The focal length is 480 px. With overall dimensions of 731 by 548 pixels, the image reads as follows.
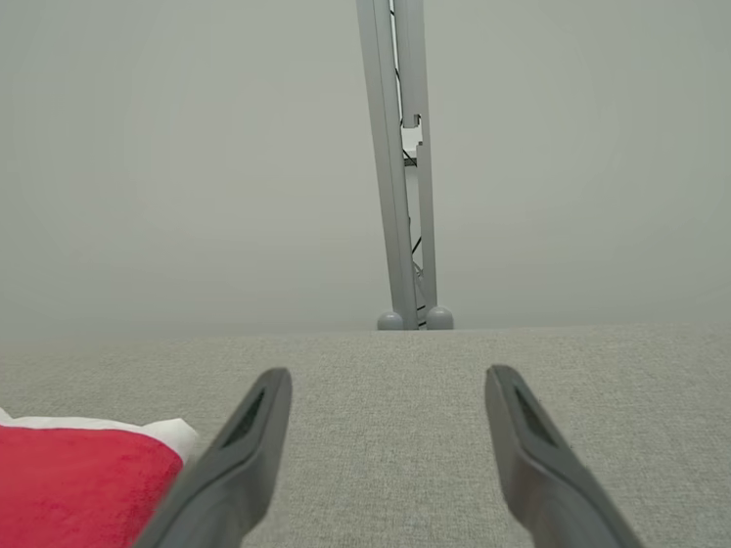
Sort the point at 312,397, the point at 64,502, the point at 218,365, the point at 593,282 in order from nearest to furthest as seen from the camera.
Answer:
the point at 64,502, the point at 312,397, the point at 218,365, the point at 593,282

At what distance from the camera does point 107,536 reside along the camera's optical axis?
20.0 centimetres

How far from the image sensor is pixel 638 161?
1.927ft

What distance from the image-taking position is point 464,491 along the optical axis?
22.7cm

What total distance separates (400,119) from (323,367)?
0.370 m

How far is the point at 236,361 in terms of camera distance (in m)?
0.391

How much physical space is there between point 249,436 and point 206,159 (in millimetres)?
636

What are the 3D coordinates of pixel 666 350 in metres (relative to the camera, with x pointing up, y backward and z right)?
(-0.054, -0.332, 0.214)

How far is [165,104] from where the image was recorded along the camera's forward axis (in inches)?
25.45

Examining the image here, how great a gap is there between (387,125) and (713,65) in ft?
1.198

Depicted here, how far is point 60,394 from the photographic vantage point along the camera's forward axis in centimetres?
36.5

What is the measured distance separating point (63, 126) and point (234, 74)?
0.254m

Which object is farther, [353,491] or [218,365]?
[218,365]

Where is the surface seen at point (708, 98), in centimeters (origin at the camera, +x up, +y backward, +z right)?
(19.6, -54.9, 38.3)

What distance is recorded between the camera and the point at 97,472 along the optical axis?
21.9 centimetres

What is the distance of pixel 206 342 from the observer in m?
0.438

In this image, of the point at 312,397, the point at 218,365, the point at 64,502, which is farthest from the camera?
the point at 218,365

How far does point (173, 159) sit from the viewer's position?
672 mm

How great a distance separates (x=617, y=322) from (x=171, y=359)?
0.581 meters

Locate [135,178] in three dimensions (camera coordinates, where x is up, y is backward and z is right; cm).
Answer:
(12.8, -69.0, -31.4)

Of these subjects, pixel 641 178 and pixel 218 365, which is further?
pixel 641 178

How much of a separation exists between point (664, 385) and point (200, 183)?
1.958 ft

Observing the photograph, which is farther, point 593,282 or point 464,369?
point 593,282
